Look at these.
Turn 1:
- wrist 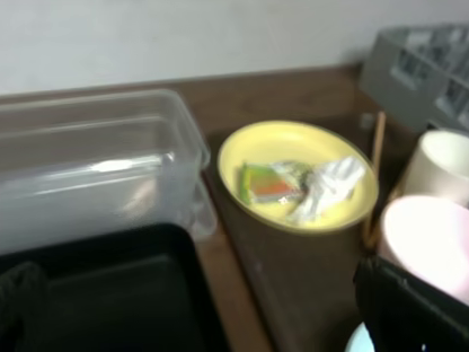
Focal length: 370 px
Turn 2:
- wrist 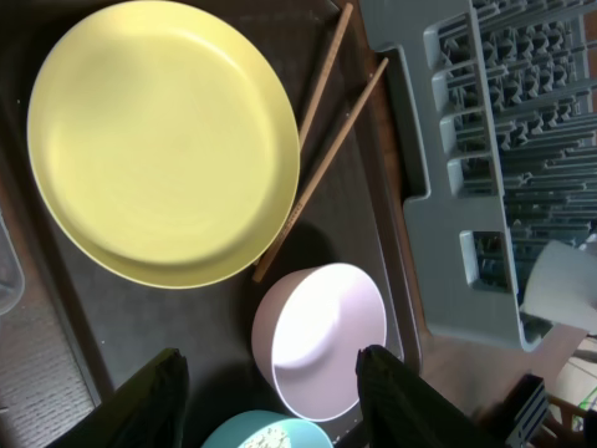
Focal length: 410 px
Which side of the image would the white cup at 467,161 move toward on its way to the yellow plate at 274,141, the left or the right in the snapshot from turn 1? Left.
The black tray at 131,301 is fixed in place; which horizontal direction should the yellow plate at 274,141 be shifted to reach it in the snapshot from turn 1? Left.
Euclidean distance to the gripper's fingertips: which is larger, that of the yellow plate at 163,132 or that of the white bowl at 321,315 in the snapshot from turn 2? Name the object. The white bowl.
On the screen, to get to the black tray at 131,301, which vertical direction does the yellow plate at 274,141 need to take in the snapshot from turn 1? Down.
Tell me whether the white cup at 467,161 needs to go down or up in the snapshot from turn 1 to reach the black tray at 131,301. Down.
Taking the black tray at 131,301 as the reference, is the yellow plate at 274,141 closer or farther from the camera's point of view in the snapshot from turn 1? Farther.
